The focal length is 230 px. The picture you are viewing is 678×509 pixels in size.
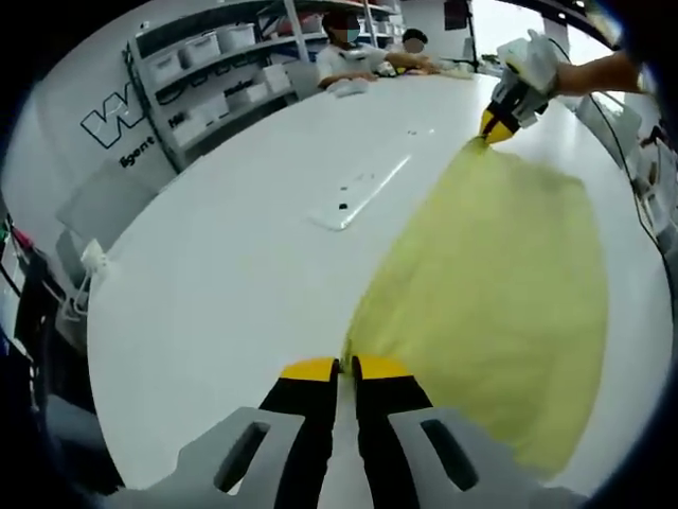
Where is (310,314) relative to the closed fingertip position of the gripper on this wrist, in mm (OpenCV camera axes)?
(-22, -4, 42)

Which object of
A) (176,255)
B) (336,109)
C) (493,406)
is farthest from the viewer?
(336,109)

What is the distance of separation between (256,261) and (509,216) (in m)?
0.253

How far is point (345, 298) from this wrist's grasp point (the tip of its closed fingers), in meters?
0.049

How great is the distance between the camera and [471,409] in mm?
90

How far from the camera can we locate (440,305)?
137 mm

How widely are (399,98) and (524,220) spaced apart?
56.9 centimetres

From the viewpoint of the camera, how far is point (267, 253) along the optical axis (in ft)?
0.714

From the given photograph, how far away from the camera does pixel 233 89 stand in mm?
1705

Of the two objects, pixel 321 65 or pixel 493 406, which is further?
pixel 321 65

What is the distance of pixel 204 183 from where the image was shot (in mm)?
394

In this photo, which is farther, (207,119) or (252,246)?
(207,119)

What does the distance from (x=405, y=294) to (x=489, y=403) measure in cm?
9.6

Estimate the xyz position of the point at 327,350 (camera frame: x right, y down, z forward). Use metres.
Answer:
(-0.011, 0.067, 0.147)

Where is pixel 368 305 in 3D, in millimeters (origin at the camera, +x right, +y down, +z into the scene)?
(17, 36, 151)

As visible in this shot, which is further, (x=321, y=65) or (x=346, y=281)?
(x=321, y=65)

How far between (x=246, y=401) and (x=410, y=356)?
0.121 metres

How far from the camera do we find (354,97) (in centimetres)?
62.2

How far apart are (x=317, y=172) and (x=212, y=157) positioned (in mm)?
425

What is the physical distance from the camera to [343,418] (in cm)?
11.4

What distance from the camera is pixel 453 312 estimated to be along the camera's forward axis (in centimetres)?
13.1

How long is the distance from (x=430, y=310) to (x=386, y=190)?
0.154 meters

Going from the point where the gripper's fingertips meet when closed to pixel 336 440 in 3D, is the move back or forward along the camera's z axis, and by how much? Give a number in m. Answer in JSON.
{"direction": "back", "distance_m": 0.020}

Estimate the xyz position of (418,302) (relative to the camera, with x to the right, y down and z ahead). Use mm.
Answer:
(51, 33, 143)

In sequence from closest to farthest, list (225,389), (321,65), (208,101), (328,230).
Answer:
(225,389) → (328,230) → (321,65) → (208,101)

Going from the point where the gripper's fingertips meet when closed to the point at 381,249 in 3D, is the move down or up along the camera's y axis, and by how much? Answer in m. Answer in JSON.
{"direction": "up", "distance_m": 0.054}

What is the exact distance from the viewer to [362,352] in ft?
0.414
